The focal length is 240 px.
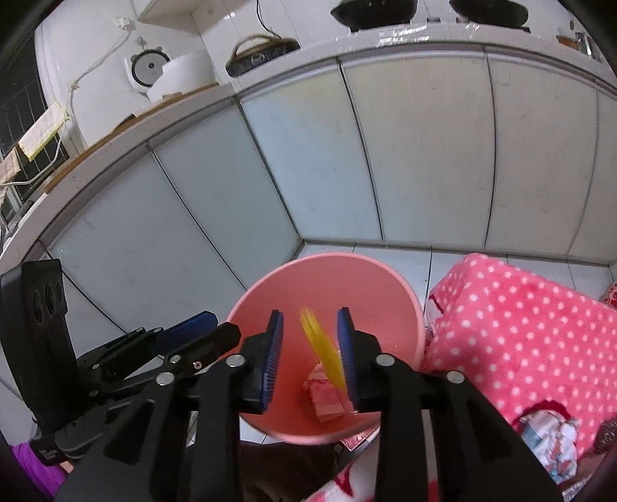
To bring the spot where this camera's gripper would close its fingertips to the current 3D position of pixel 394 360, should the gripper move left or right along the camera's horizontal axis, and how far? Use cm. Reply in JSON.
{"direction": "right", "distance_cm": 3.1}

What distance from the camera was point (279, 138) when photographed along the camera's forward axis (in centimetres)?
73.2

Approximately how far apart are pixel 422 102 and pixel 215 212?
0.659 m

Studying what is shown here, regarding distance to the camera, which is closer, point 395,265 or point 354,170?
point 354,170

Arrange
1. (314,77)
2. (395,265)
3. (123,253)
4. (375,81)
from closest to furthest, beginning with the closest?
(123,253)
(375,81)
(314,77)
(395,265)

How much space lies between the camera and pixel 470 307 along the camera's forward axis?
178 millimetres

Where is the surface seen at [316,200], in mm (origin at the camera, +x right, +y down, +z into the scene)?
(29, -201, 872)

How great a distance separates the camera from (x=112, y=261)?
15.96 inches

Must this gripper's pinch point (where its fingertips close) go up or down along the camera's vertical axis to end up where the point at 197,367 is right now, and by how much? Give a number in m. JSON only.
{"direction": "down", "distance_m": 0.027}

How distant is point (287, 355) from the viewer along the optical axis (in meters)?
0.356

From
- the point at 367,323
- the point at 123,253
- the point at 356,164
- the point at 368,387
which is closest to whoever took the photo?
the point at 368,387

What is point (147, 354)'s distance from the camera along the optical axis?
138mm

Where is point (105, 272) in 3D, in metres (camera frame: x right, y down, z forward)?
(-0.460, 0.041, 0.387)

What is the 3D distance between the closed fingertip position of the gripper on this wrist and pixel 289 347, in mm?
256

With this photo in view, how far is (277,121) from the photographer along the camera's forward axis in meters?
0.682

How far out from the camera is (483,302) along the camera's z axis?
6.96 inches

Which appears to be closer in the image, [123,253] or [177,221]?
[123,253]

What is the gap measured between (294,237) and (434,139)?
69.7cm

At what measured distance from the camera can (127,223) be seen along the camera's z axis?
1.420ft

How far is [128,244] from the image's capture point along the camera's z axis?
0.440 meters

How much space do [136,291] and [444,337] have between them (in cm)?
61.0

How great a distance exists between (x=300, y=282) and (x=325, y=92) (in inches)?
21.63

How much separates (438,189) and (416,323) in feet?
1.910

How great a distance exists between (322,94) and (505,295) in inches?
25.46

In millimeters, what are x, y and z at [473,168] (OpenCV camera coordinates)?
(463, -242, 521)

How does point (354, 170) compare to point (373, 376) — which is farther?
point (354, 170)

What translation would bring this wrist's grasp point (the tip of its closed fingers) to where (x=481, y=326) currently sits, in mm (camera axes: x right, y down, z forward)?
(154, 28, 35)
